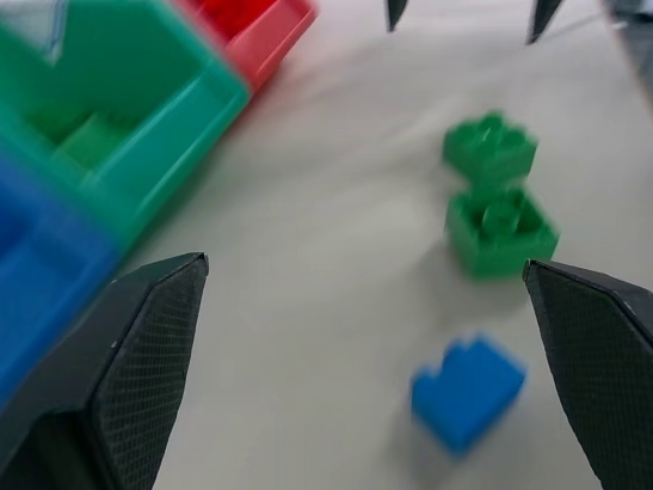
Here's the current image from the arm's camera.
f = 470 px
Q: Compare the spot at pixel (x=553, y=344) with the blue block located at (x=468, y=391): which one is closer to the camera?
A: spot at pixel (x=553, y=344)
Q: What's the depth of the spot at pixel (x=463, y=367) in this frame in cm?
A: 14.8
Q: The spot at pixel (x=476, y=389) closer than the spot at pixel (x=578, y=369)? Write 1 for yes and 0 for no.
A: 0
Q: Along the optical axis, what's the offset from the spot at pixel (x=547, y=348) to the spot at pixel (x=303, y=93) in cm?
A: 21.7
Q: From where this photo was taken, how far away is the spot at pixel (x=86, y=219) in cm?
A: 17.2
